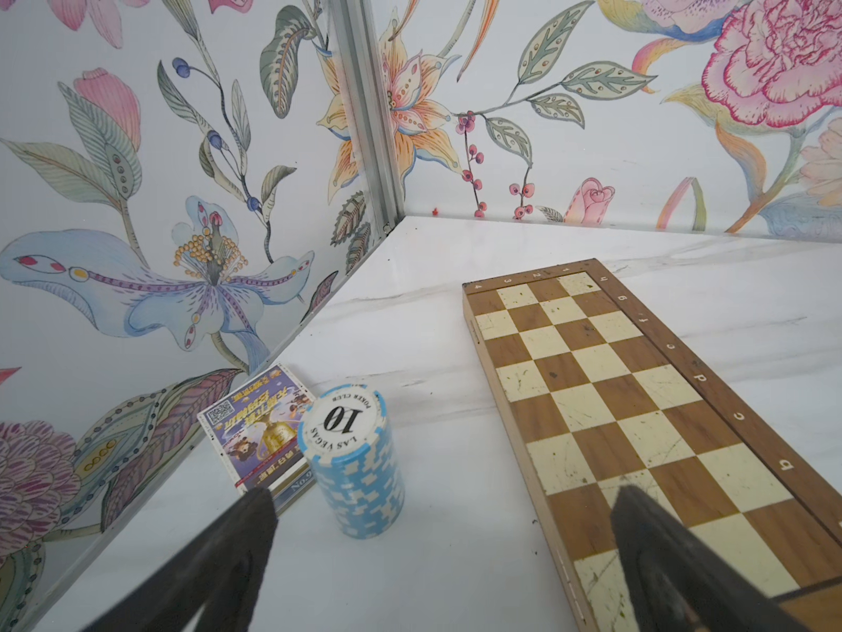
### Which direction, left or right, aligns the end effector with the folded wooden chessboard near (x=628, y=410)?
Right

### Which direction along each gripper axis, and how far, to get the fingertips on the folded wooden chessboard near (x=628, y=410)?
9.8 cm right, then 4.3 cm down, then 8.4 cm forward

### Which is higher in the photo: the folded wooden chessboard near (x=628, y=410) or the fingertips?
The folded wooden chessboard near (x=628, y=410)

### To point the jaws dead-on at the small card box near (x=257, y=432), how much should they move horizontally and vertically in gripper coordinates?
11.4 cm left, then 7.1 cm down

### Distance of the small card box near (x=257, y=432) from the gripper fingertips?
16.6 cm

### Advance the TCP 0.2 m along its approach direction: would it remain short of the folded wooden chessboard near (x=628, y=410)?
No

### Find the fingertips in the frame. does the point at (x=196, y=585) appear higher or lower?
Lower

